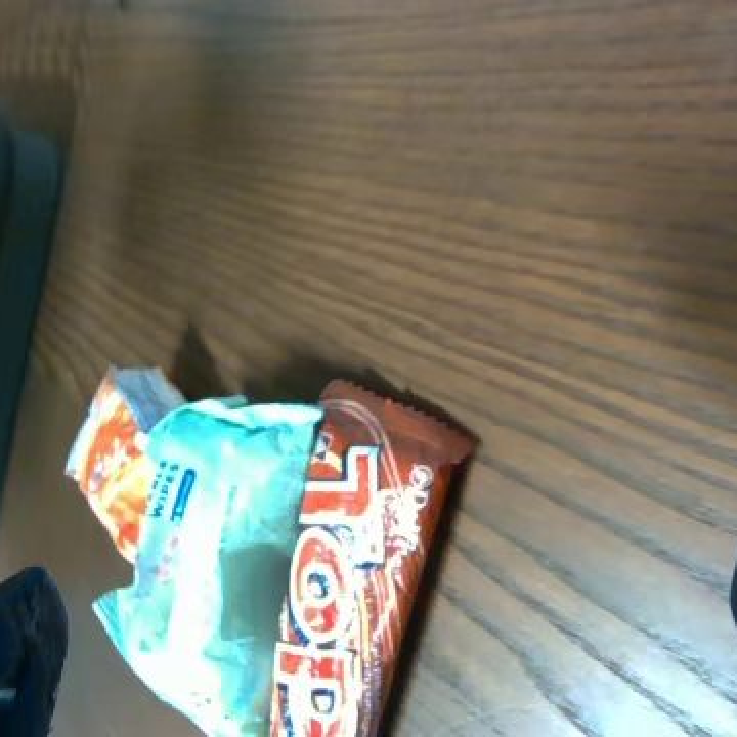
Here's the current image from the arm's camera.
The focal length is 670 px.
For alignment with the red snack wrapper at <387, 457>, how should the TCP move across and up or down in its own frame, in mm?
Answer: Right: 2mm, then down: 28mm.
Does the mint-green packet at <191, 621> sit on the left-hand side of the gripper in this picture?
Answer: Yes.
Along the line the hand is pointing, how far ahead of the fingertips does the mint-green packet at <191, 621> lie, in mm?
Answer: 83mm.
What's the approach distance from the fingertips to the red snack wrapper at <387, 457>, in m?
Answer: 0.085m.
